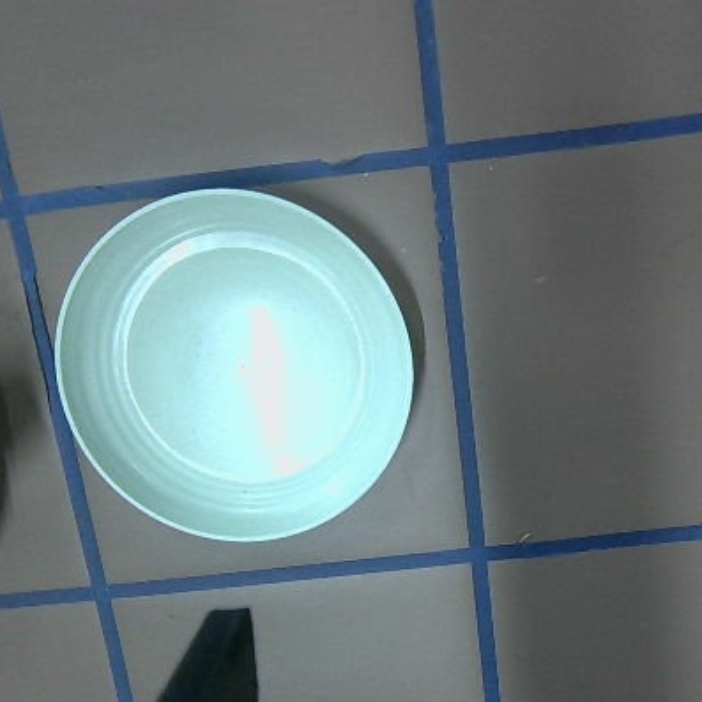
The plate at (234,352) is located 0.348 m from the end effector's fingertips.
